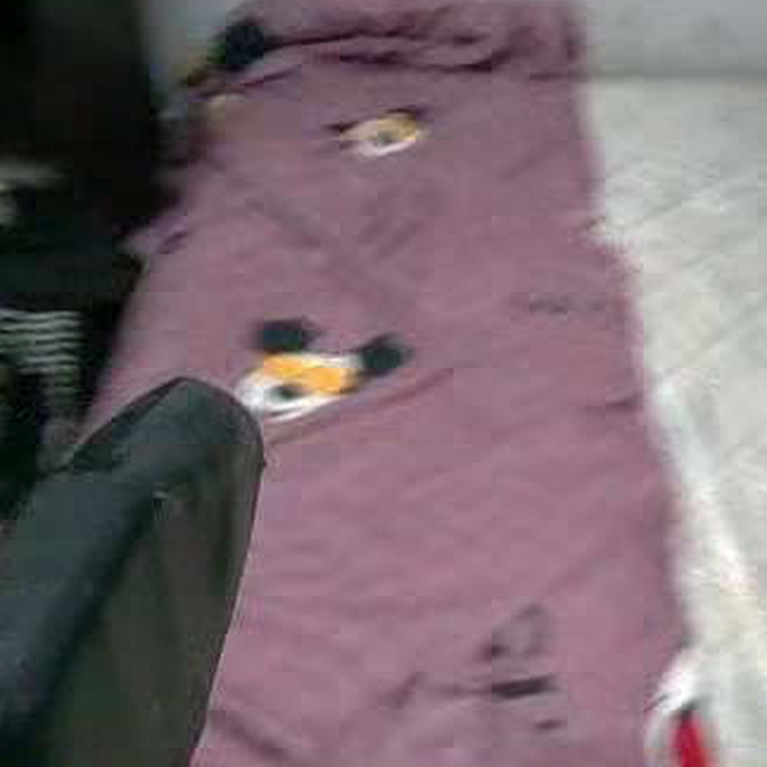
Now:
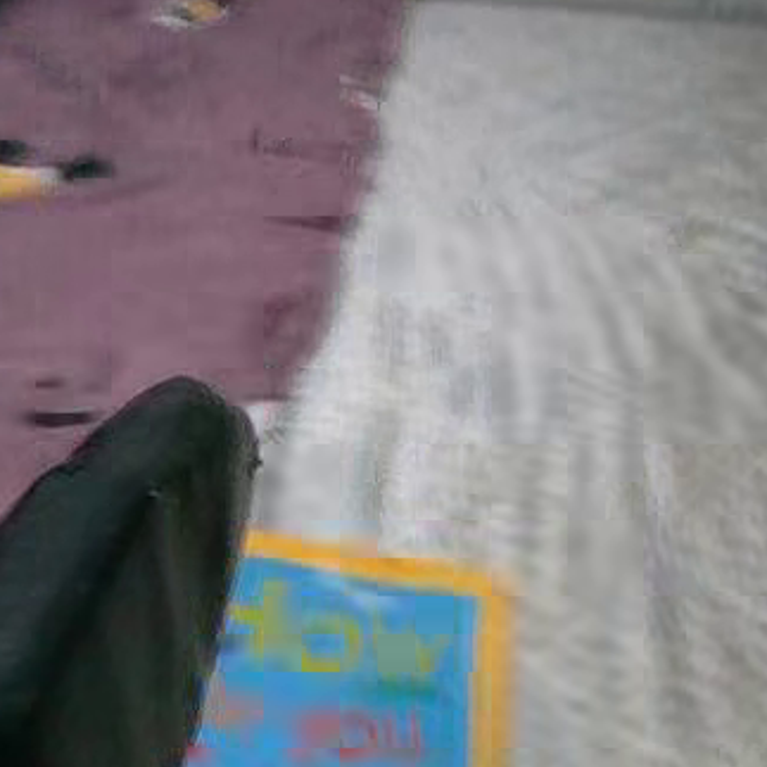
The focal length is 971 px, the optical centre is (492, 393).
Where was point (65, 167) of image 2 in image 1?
[362, 353]
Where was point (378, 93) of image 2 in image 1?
[604, 217]
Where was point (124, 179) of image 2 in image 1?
[424, 364]
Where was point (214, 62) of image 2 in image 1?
[443, 201]
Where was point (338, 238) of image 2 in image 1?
[643, 411]
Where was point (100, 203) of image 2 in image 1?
[414, 398]
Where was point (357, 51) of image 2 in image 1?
[566, 168]
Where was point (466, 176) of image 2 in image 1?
[726, 317]
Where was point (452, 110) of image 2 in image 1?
[675, 228]
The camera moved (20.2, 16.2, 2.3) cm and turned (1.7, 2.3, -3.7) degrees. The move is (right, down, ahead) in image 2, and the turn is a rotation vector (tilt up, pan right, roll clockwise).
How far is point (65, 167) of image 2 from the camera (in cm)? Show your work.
Same point in image 1: (362, 353)
Lens distortion: small
With the camera's turn undone = (362, 353) rotated by (-1.7, -2.3, 3.7) degrees = (324, 372)
Shift in x = 324 - 65 = 259 px
Pixels from centre = 324 - 492 = -168 px
Depth = (focal length * move right - pixels from centre * move ahead) / shift = (971 * 20.2 - (-168) * 2.3) / 259 = (19614.2 - (-386.4)) / 259 = 20000.6 / 259 = 77.2 cm
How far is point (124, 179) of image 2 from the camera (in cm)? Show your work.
Same point in image 1: (424, 364)
Lens distortion: small
With the camera's turn undone = (424, 364) rotated by (-1.7, -2.3, 3.7) degrees = (386, 387)
Shift in x = 386 - 124 = 262 px
Pixels from centre = 386 - 492 = -106 px
Depth = (focal length * move right - pixels from centre * move ahead) / shift = (971 * 20.2 - (-106) * 2.3) / 262 = (19614.2 - (-243.8)) / 262 = 19858 / 262 = 75.8 cm
